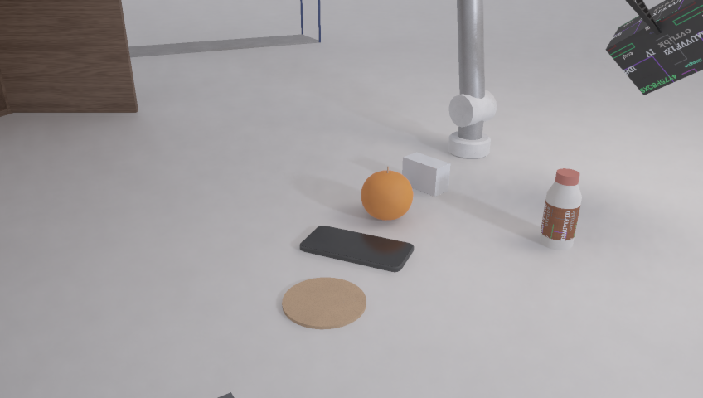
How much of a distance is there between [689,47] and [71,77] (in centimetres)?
126.0

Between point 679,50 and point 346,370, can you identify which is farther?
point 679,50

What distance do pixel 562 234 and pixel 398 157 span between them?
0.411m

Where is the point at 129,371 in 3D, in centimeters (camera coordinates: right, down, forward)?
(-22.1, 17.2, 56.7)

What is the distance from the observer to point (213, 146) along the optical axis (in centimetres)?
117.2

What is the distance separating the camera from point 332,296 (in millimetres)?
679

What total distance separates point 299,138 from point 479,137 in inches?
14.84

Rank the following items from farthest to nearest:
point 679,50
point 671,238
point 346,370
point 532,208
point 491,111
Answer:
point 491,111 → point 532,208 → point 671,238 → point 679,50 → point 346,370

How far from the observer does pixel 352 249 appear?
771 mm

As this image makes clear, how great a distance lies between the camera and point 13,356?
0.586 metres

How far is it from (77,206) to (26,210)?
3.01 inches

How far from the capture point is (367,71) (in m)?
1.826

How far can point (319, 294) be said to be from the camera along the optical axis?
0.682 metres

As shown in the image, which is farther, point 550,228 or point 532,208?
point 532,208

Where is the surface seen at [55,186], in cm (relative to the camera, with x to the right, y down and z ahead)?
(-50.9, -2.1, 97.9)

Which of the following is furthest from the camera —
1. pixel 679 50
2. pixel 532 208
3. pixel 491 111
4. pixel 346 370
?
pixel 491 111

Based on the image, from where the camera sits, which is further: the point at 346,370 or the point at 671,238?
the point at 671,238

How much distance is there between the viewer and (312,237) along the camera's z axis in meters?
0.803

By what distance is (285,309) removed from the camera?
0.654 m

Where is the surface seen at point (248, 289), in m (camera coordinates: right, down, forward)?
(-0.127, 0.111, 0.698)

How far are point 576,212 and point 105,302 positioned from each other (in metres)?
0.613

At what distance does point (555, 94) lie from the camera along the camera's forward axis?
1.578 m

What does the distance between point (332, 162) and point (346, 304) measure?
1.552 feet
